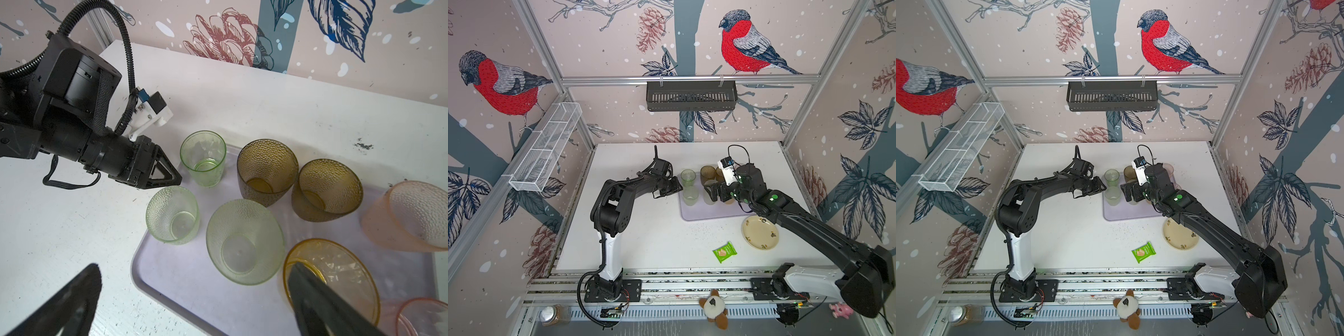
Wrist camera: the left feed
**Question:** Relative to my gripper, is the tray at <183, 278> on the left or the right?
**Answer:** left

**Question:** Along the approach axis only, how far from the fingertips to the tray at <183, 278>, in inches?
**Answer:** 4.9

